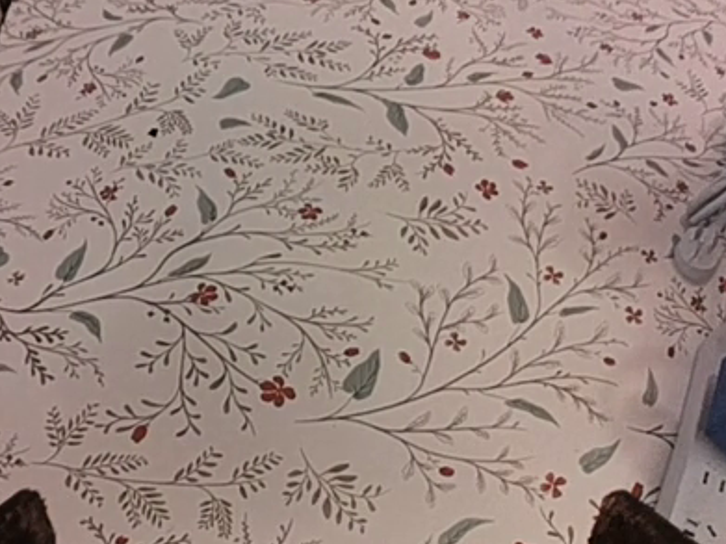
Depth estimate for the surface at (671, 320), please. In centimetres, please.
Approximately 40.0 centimeters
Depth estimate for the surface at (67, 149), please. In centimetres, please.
Approximately 42.0 centimeters
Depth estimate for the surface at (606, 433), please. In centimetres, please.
Approximately 35.3 centimeters
